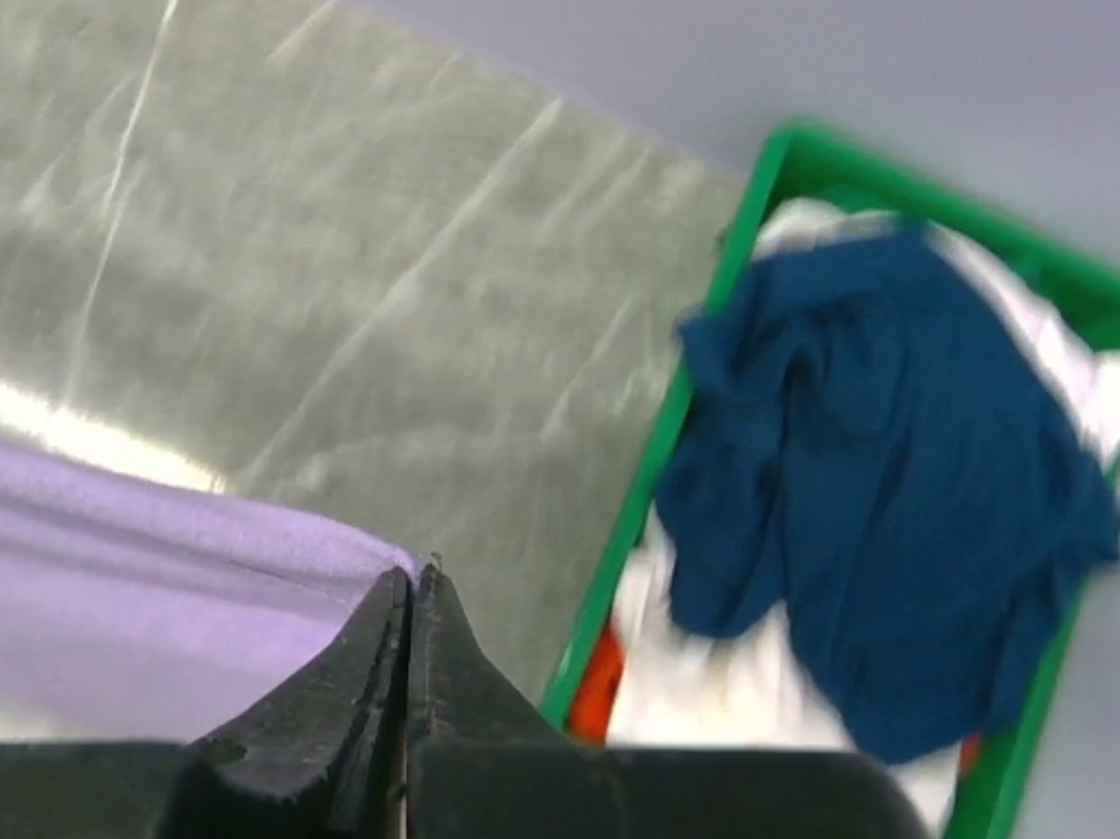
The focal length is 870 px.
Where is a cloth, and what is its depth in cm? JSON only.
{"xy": [879, 473], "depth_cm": 42.0}
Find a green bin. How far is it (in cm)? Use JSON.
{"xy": [807, 161], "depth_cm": 48.2}
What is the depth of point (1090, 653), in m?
0.434
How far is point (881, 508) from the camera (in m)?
0.422
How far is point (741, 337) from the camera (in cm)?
44.2
